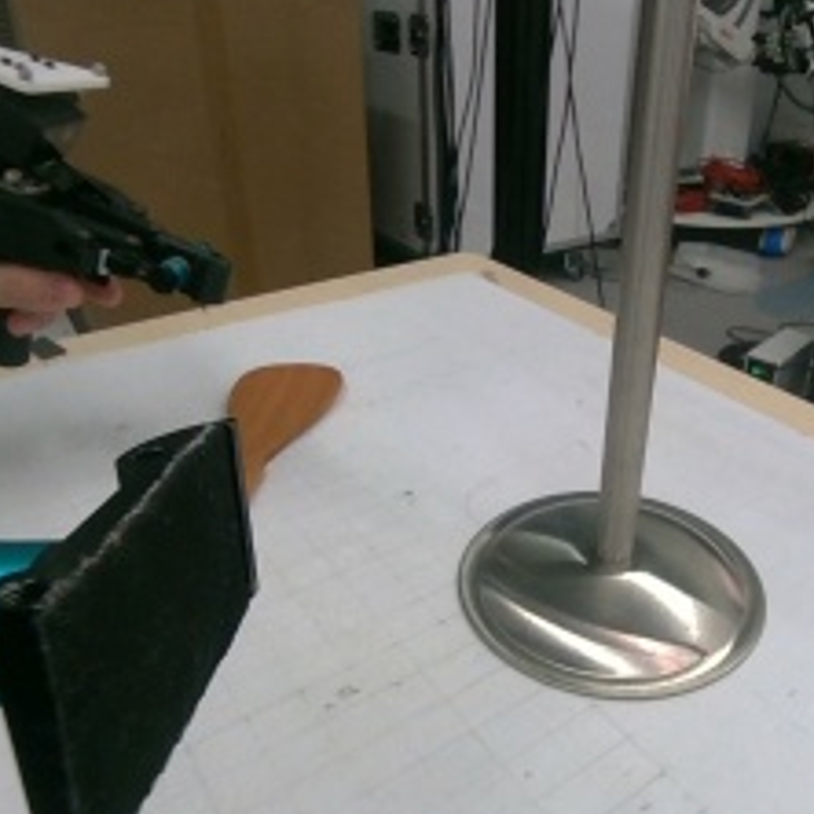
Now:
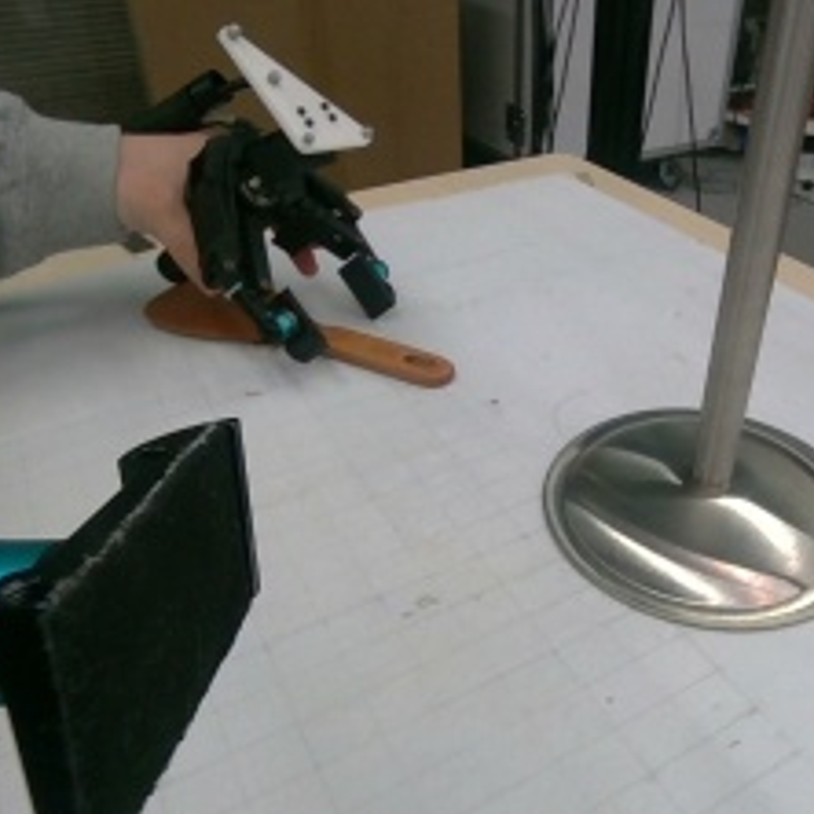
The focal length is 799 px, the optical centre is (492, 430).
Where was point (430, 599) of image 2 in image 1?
[352, 689]
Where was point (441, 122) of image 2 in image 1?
[352, 224]
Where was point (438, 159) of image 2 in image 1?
[350, 260]
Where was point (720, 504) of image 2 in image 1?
[624, 579]
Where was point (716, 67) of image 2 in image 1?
[610, 166]
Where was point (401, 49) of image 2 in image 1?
[311, 153]
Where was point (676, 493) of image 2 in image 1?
[583, 571]
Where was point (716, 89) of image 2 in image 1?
[611, 186]
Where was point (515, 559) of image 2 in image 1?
[433, 644]
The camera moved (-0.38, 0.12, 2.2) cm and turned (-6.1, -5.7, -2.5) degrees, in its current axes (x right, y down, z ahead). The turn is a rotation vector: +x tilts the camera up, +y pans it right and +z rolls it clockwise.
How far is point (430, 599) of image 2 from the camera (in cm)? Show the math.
In image 1: (352, 689)
Lens distortion: small
With the camera's turn undone = (352, 689) rotated by (6.1, 5.7, 2.5) degrees = (427, 591)
Disparity in y = 591 - 599 = -8 px, too small to triangulate
Depth ~ 32.3 cm
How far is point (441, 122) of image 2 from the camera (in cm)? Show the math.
In image 1: (352, 224)
Lens distortion: small
With the camera's turn undone = (352, 224) rotated by (6.1, 5.7, 2.5) degrees = (441, 129)
Disparity in y = 129 - 122 = 7 px, too small to triangulate
Depth ~ 226.0 cm
